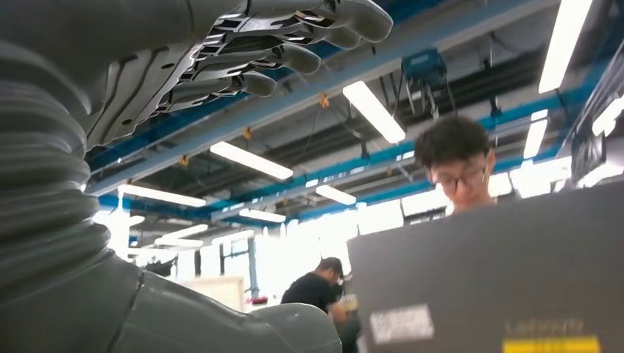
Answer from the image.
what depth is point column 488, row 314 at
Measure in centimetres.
28.7 cm
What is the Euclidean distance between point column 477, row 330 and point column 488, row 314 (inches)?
0.7 in
